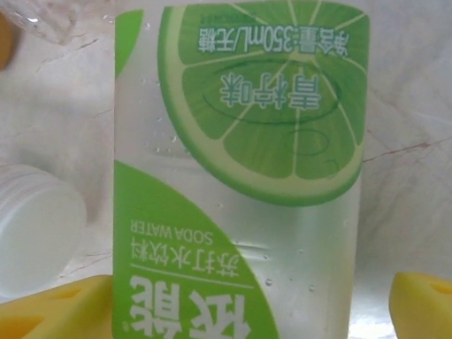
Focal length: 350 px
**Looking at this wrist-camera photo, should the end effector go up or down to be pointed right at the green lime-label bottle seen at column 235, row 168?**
up

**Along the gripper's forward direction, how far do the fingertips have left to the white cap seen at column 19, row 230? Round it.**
1 centimeter

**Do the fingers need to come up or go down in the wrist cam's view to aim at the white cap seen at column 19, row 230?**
up

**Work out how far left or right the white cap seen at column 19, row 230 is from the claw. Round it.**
7 centimeters to the left

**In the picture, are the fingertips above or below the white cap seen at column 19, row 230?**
below

